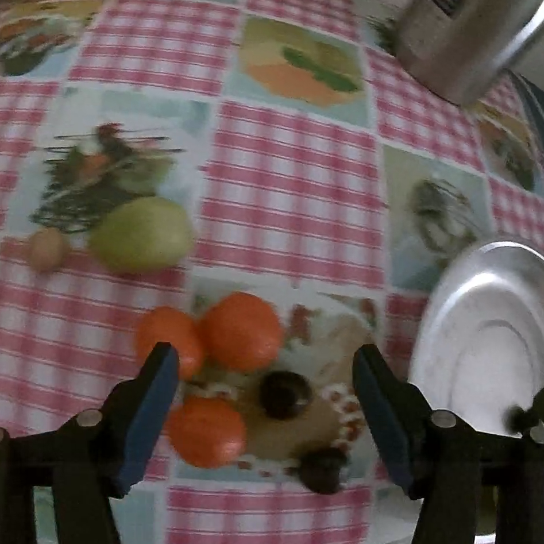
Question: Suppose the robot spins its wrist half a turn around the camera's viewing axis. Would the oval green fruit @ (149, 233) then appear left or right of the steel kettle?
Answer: right

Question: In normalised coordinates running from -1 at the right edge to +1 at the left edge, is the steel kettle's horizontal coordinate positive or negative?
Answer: negative

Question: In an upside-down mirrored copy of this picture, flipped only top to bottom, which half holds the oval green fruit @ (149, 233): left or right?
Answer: left

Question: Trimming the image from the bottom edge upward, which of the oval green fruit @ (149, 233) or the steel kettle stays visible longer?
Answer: the steel kettle

